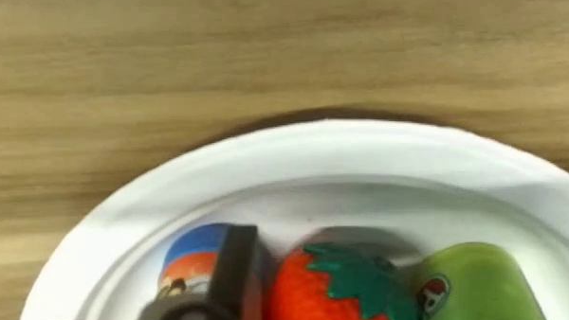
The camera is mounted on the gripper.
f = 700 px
Question: Distance of the spot at pixel x=439, y=56 from the lens in cm?
Answer: About 19.2 cm.

Question: Where in the image do you see the white plate, and how far from the camera (in cm)?
Answer: x=332, y=152, 19.1 cm

